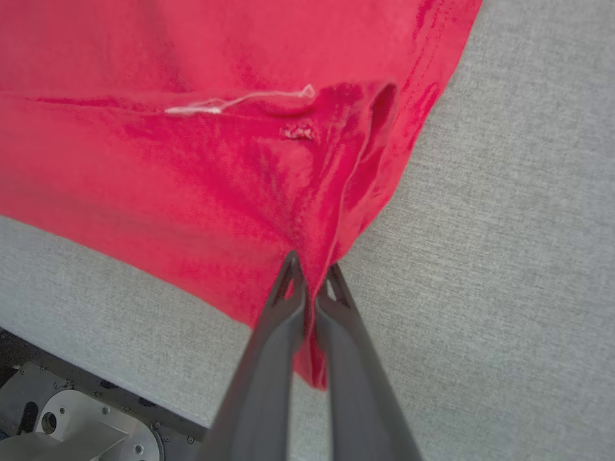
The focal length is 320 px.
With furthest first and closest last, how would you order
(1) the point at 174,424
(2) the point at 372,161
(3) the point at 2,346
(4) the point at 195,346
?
1. (3) the point at 2,346
2. (1) the point at 174,424
3. (4) the point at 195,346
4. (2) the point at 372,161

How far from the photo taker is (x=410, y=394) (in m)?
0.148

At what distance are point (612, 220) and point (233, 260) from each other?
170mm

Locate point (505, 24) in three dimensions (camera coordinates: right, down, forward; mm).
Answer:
(94, -98, 148)

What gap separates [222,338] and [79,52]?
0.578ft

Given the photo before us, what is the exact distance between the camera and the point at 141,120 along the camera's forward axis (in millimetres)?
153

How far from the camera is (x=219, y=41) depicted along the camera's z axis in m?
0.153

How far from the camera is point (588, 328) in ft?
0.451

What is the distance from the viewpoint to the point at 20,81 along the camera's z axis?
6.72 inches

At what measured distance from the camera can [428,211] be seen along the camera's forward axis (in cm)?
14.7

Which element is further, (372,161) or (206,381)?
(206,381)

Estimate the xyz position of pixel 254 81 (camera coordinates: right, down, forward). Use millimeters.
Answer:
(-26, -72, 150)

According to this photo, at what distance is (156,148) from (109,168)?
28 mm

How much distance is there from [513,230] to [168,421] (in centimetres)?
41.6

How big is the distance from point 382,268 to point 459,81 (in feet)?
0.311

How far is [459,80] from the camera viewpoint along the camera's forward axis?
148 mm

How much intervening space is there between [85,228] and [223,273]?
0.085 m

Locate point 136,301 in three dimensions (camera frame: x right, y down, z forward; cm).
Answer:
(-9.5, 3.9, 17.0)

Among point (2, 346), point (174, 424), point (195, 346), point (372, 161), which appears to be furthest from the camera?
point (2, 346)

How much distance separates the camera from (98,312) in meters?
0.175

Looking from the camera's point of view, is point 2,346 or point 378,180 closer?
point 378,180

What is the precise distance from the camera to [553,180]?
0.141m

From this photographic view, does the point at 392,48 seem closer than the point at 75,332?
Yes
